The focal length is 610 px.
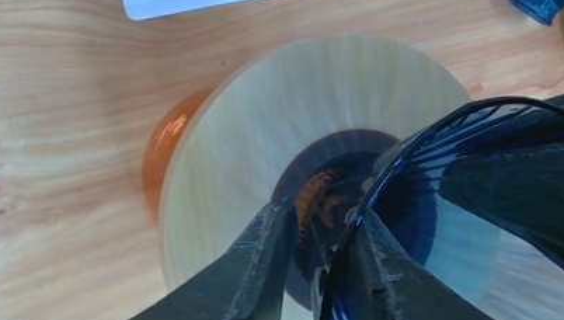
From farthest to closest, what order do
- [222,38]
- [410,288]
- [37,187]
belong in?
[222,38] > [37,187] > [410,288]

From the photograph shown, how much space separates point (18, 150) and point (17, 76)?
34 millimetres

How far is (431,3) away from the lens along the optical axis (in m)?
0.355

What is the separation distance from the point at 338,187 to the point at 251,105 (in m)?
0.034

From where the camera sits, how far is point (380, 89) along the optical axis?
189 mm

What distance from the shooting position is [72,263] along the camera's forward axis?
0.981 feet

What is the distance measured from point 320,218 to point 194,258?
38 mm

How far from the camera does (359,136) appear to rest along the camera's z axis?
18.8 centimetres

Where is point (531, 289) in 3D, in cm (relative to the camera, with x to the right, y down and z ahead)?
(7.8, 4.1, 18.7)

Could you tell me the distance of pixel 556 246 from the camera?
155mm

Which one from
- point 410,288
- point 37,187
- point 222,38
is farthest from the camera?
point 222,38

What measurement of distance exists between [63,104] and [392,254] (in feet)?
0.733

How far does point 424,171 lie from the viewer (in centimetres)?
17.2

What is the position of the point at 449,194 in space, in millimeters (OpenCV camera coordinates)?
(46, 9, 163)

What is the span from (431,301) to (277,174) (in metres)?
0.097

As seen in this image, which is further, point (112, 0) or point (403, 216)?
point (112, 0)

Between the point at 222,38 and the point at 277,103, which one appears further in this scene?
the point at 222,38

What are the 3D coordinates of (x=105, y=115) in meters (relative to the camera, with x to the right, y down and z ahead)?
(-0.084, -0.021, 0.297)

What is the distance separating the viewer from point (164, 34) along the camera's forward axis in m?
0.302

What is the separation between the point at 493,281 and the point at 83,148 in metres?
0.198

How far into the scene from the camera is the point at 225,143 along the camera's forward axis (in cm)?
17.3

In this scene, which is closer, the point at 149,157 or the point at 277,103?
the point at 277,103

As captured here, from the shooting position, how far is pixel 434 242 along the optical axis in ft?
0.618
